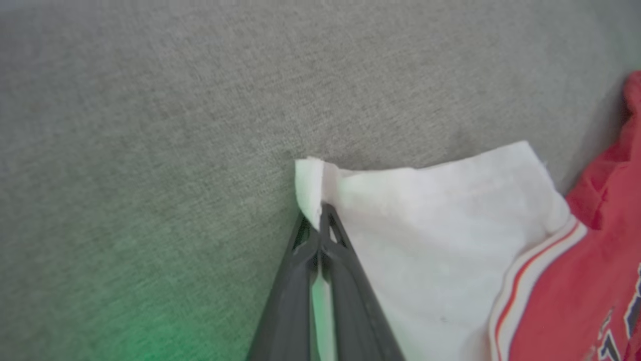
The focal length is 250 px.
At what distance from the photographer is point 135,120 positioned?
0.10m

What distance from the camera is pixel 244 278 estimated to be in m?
0.10

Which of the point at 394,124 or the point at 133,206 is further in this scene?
the point at 394,124

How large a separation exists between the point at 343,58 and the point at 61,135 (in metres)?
0.12

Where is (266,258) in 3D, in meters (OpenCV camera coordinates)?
(-0.021, 0.037, 0.102)

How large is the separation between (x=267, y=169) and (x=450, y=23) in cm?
14.4

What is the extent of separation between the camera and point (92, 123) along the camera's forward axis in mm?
91

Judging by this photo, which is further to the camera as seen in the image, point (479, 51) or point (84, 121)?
point (479, 51)

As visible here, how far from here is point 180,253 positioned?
0.303ft

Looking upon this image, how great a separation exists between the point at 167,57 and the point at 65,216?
7.1 centimetres

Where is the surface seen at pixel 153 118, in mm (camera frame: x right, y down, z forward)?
(-65, -20, 97)

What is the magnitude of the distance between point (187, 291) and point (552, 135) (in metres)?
0.23

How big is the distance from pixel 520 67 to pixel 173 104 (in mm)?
209

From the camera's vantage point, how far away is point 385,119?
126mm

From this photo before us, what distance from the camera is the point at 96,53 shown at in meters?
0.10

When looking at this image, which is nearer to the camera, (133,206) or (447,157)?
(133,206)

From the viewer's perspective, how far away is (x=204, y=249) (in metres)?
0.10

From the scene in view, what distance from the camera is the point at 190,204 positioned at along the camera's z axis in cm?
9.6

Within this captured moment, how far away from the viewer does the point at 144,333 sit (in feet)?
0.29

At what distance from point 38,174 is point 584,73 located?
33.9cm

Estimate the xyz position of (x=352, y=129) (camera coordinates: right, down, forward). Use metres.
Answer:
(0.017, -0.019, 0.120)
